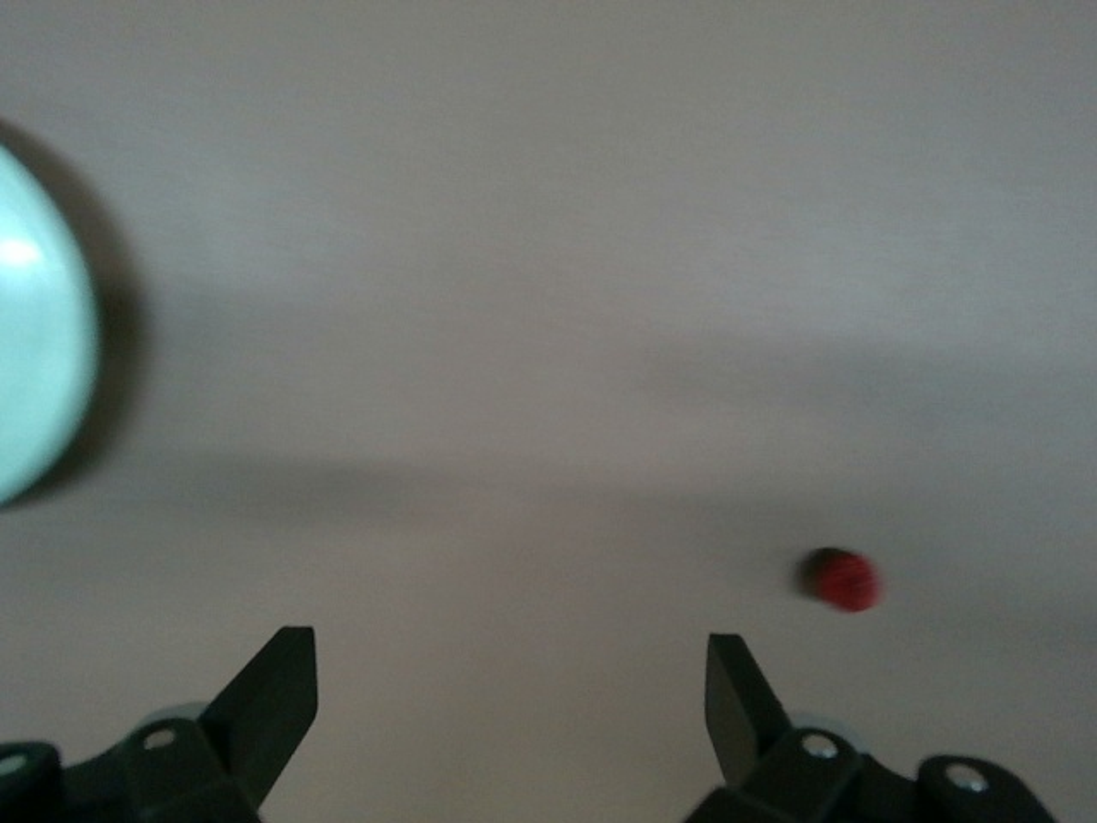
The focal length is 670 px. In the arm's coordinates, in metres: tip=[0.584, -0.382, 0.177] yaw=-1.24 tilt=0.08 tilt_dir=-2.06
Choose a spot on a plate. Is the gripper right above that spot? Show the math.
Plate: pixel (47, 299)
Spot straight below the gripper: (514, 488)
Error right in the image ≈ -0.214 m
Error up in the image ≈ 0.099 m
Image right, in the arm's axes = (cos(yaw), sin(yaw)) = (cos(-1.24), sin(-1.24)) = (0.325, -0.946)
Image up, in the arm's axes = (-sin(yaw), cos(yaw)) = (0.946, 0.325)
Move = error right × image right + error up × image up = -0.214 × (0.325, -0.946) + 0.099 × (0.946, 0.325) = (0.024, 0.235) m
Target = tip + move = (0.584, -0.382) + (0.024, 0.235) = (0.608, -0.147) m
Distance to move = √(0.024² + 0.235²) = 0.236 m
Lined up (within 0.02 m)? 0.236 ≥ 0.02, so no
